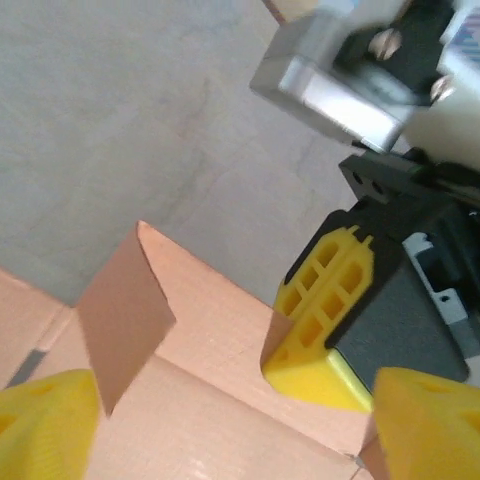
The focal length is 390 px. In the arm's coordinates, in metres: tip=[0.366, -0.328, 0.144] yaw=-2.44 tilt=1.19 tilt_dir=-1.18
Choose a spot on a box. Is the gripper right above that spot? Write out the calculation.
Box: at (190, 395)
Going straight down, the gripper lands at: (121, 430)
Offset right in the image: about 0.020 m
Offset up in the image: about 0.012 m
Image right, in the arm's axes = (cos(yaw), sin(yaw)) = (cos(-2.44), sin(-2.44)) = (-0.764, -0.645)
Image up, in the arm's axes = (-sin(yaw), cos(yaw)) = (0.645, -0.764)
Move = offset right * image right + offset up * image up = 0.020 * (-0.764, -0.645) + 0.012 * (0.645, -0.764) = (-0.008, -0.022) m
Goal = tip + move = (0.366, -0.328) + (-0.008, -0.022) = (0.358, -0.350) m
Length of the move = sqrt((-0.008)^2 + (-0.022)^2) = 0.023 m
Lined up (within 0.02 m)? 0.023 >= 0.02, so no
